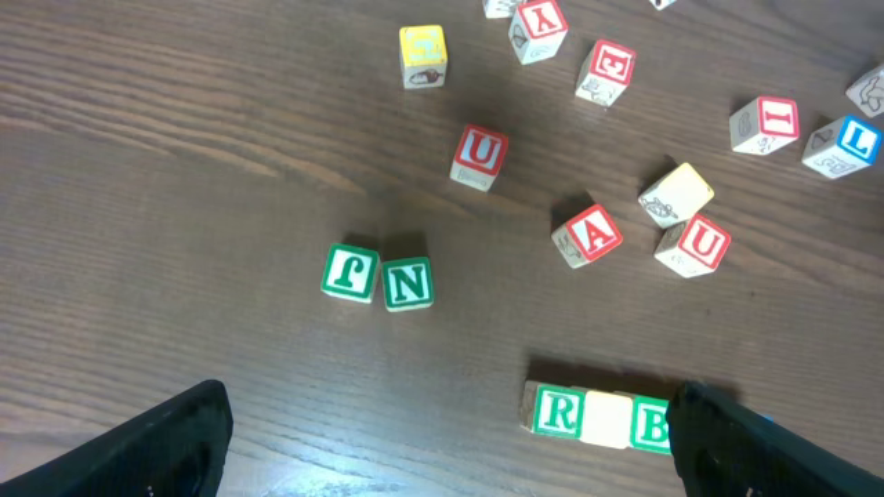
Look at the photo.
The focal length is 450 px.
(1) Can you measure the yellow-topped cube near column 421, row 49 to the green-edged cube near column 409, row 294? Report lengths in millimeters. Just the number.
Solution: 168
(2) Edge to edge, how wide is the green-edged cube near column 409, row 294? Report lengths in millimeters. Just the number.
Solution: 28
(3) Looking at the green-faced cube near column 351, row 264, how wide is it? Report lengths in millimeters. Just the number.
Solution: 31
